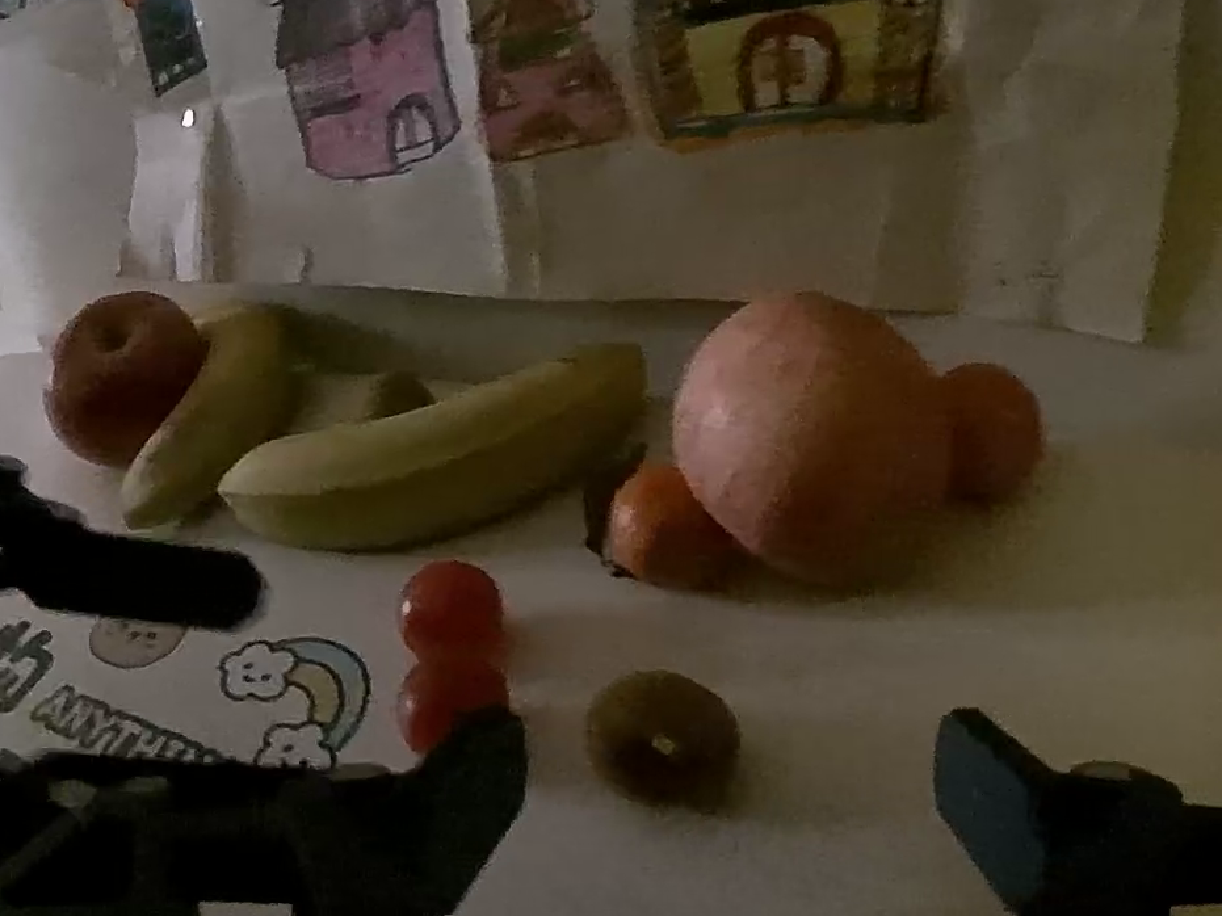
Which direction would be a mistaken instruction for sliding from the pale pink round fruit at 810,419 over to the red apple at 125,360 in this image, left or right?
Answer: Right.
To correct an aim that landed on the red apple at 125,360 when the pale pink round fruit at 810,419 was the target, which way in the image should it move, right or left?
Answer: Right.
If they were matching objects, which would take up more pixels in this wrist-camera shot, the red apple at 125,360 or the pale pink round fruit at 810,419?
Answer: The pale pink round fruit.
